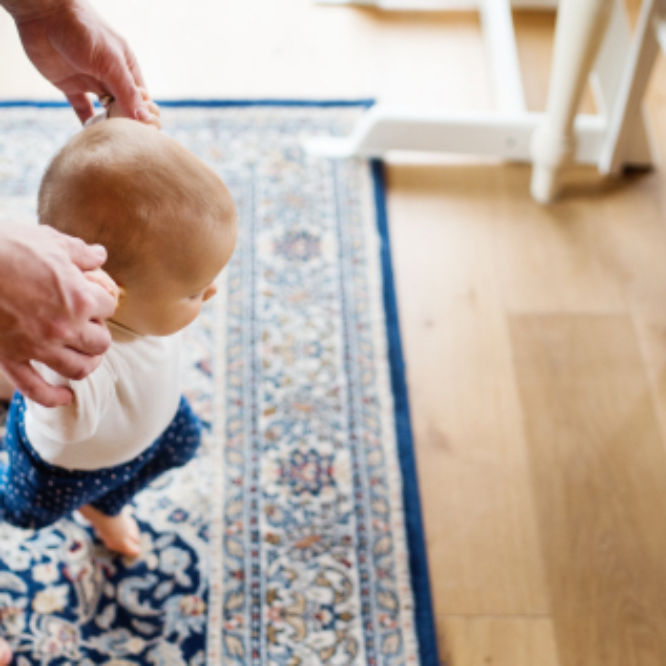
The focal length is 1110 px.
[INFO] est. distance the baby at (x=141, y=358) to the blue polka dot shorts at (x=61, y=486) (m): 0.196
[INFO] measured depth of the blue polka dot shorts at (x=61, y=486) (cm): 123.9
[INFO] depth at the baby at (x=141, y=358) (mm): 1150
